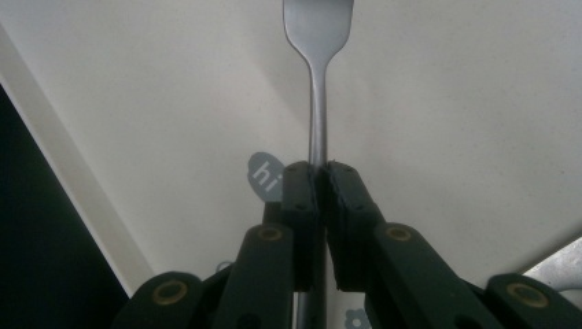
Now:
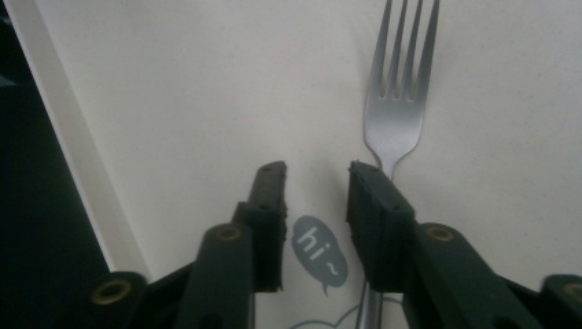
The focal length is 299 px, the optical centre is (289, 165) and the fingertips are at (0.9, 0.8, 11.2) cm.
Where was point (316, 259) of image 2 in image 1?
[270, 190]
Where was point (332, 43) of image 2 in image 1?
out of view
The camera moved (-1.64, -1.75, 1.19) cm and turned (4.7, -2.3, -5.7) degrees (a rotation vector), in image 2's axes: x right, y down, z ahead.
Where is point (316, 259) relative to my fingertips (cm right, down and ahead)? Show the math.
Match in image 1: (270, 190)
Lens distortion: small
Without the rotation = (270, 190) rotated by (-4.7, 2.3, 5.7) degrees = (278, 213)
Shift in y = 213 − 259 = -46 px
Pixels from centre = 213 − 165 = 48 px
Depth = (focal length × move down − pixels from centre × move ahead) / shift = (299 × (-1.75) − 48 × 1.19) / (-46) = (-523.25 − 57.12) / (-46) = -580.37 / (-46) = 12.6 cm
Right of the camera = (x − centre x) × depth / focal length = (316 − 289) × 12.6 / 299 = 1.1 cm
Down from the camera = (y − centre y) × depth / focal length = (259 − 165) × 12.6 / 299 = 4.0 cm
Offset = (right, down, depth) − fingertips = (1.1, 4.0, 12.6) − (0.9, 0.8, 11.2) = (0.2, 3.2, 1.4) cm
Between the fingers? no
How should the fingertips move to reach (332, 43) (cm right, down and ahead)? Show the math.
Match in image 1: out of view, so can't triangulate
Depth ≈ 13.6 cm
Right of the camera = (x − centre x) × depth / focal length = (332 − 289) × 13.6 / 299 = 2.0 cm
Down from the camera = (y − centre y) × depth / focal length = (43 − 165) × 13.6 / 299 = -5.5 cm
Offset = (right, down, depth) − fingertips = (2.0, -5.5, 13.6) − (0.9, 0.8, 11.2) = (1.1, -6.3, 2.4) cm
Between the fingers? no
